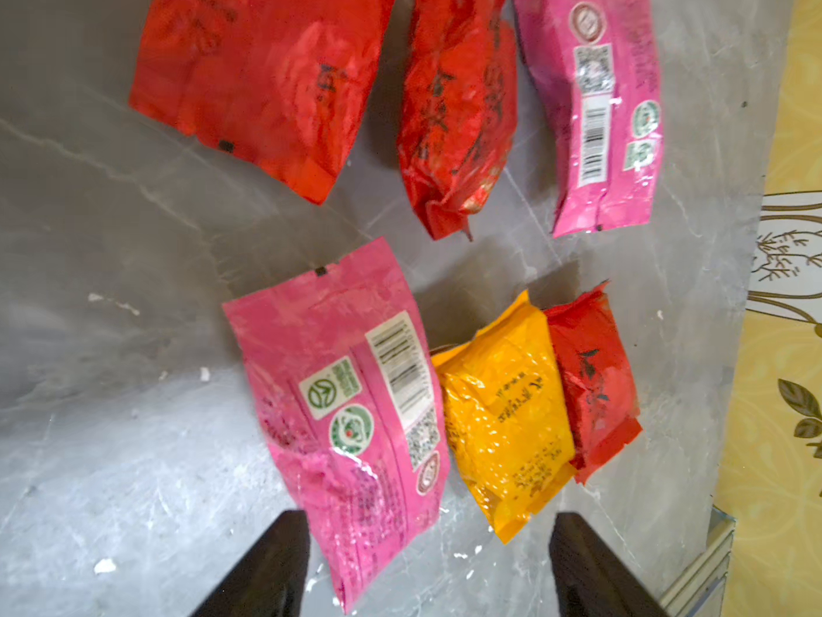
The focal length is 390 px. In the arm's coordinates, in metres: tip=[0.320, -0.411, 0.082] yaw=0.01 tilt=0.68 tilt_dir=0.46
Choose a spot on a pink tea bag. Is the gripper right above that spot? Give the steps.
Pink tea bag: at (344, 385)
Where the gripper would land: (361, 470)
Gap right in the image ≈ -0.004 m
Gap up in the image ≈ 0.026 m
Image right, in the arm's axes = (cos(yaw), sin(yaw)) = (cos(0.01), sin(0.01)) = (1.000, 0.010)
Image up, in the arm's axes = (-sin(yaw), cos(yaw)) = (-0.010, 1.000)
Move = gap right × image right + gap up × image up = -0.004 × (1.000, 0.010) + 0.026 × (-0.010, 1.000) = (-0.004, 0.026) m
New position = tip + move = (0.320, -0.411) + (-0.004, 0.026) = (0.316, -0.385) m
Distance to move = √((-0.004)² + 0.026²) = 0.026 m
Lined up (within 0.02 m)? 0.026 ≥ 0.02, so no
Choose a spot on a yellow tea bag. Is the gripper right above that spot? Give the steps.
Yellow tea bag: at (500, 377)
Where the gripper would land: (361, 470)
Gap right in the image ≈ 0.065 m
Gap up in the image ≈ 0.012 m
Image right, in the arm's axes = (cos(yaw), sin(yaw)) = (cos(0.01), sin(0.01)) = (1.000, 0.010)
Image up, in the arm's axes = (-sin(yaw), cos(yaw)) = (-0.010, 1.000)
Move = gap right × image right + gap up × image up = 0.065 × (1.000, 0.010) + 0.012 × (-0.010, 1.000) = (0.065, 0.013) m
New position = tip + move = (0.320, -0.411) + (0.065, 0.013) = (0.385, -0.398) m
Distance to move = √(0.065² + 0.013²) = 0.066 m
Lined up (within 0.02 m)? 0.066 ≥ 0.02, so no
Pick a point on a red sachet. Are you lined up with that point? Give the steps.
Red sachet: at (601, 399)
Where the gripper would land: (361, 470)
Gap right in the image ≈ 0.141 m
Gap up in the image ≈ -0.014 m, after correcting for the viewing angle (in raw pixels, the point is above the landing spot)
Image right, in the arm's axes = (cos(yaw), sin(yaw)) = (cos(0.01), sin(0.01)) = (1.000, 0.010)
Image up, in the arm's axes = (-sin(yaw), cos(yaw)) = (-0.010, 1.000)
Move = gap right × image right + gap up × image up = 0.141 × (1.000, 0.010) + (-0.014) × (-0.010, 1.000) = (0.141, -0.013) m
New position = tip + move = (0.320, -0.411) + (0.141, -0.013) = (0.461, -0.424) m
Distance to move = √(0.141² + (-0.013)²) = 0.142 m
Lined up (within 0.02 m)? 0.142 ≥ 0.02, so no
